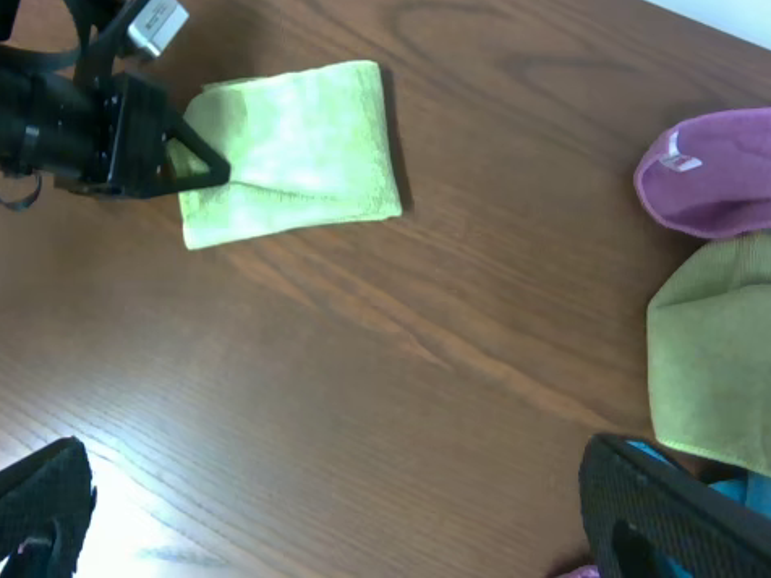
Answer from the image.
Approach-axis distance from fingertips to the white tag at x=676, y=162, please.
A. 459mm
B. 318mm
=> B
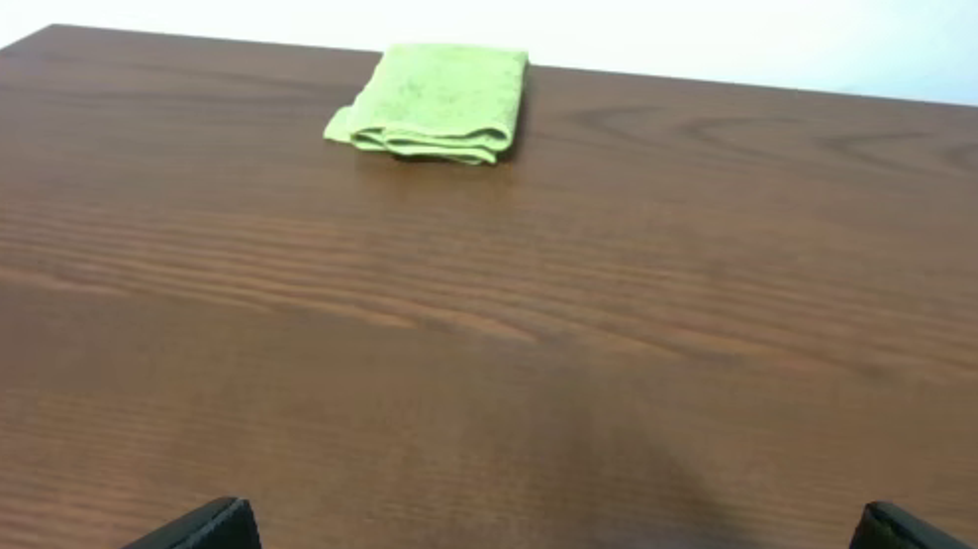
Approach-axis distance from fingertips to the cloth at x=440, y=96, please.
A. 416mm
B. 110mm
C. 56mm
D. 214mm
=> A
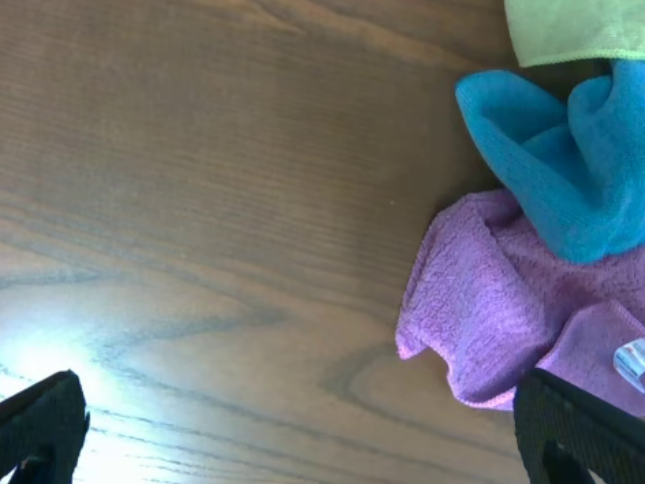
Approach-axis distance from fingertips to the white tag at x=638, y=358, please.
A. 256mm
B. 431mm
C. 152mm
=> C
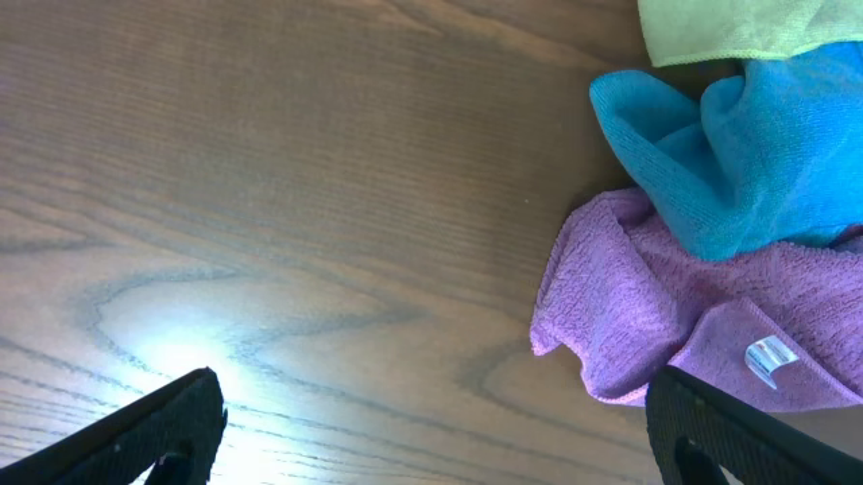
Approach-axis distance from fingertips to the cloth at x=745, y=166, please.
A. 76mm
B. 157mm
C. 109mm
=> B
